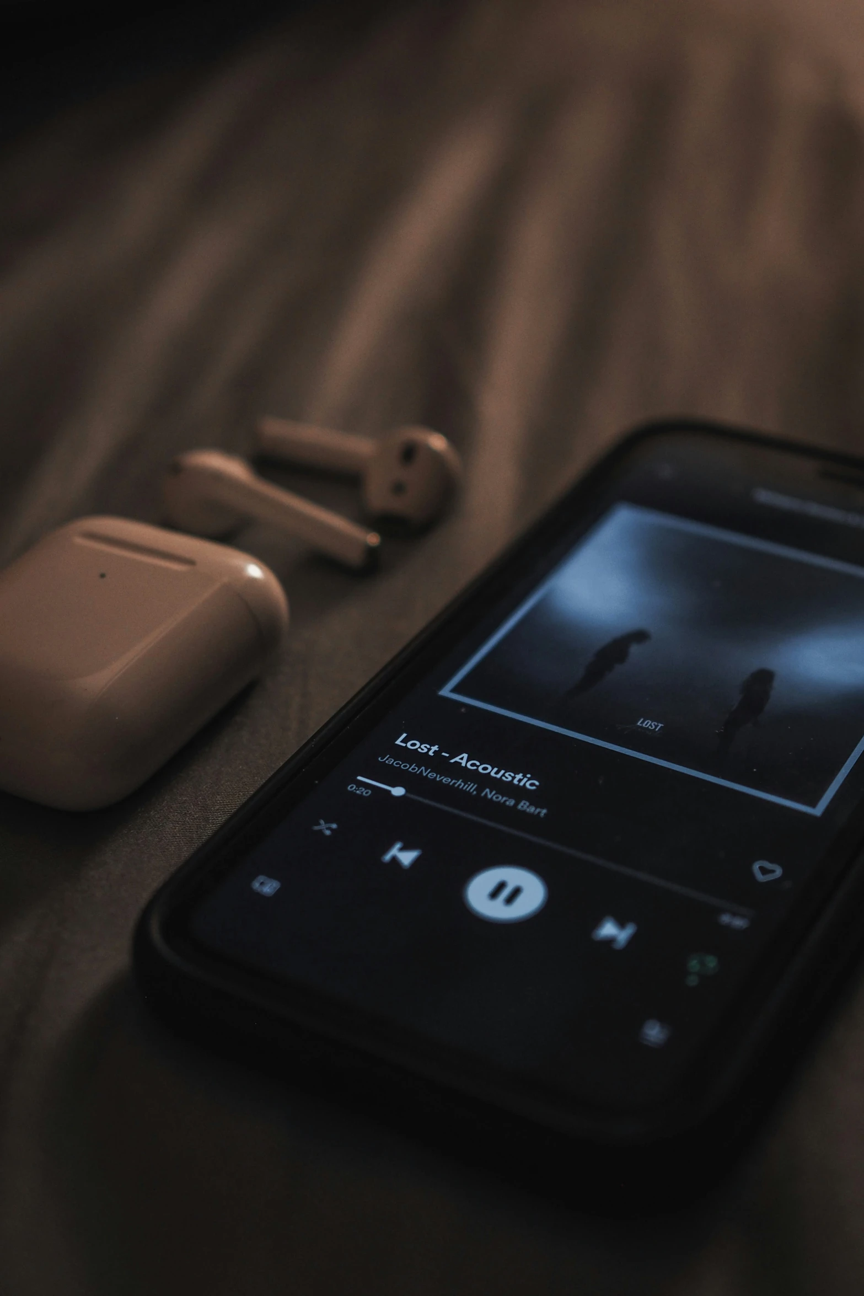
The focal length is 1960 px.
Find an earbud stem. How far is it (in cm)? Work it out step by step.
Position in the image: (301, 519)
Edges: (210, 480), (376, 553)
Apparent size = √((376 - 210)² + (553 - 480)²) = 181 px
True size ≈ 3.0 cm
Depth = focal length · true size / apparent size = 1960 · 3.0 / 181 = 32.5 cm
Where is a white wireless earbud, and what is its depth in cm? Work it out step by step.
Position in the image: (246, 497)
Edges: (166, 476), (376, 549)
Apparent size = √((376 - 166)² + (549 - 476)²) = 222 px
True size ≈ 3.7 cm
Depth = focal length · true size / apparent size = 1960 · 3.7 / 222 = 32.7 cm
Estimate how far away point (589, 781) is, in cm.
26.4
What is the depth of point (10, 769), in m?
0.266
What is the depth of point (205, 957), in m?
0.241
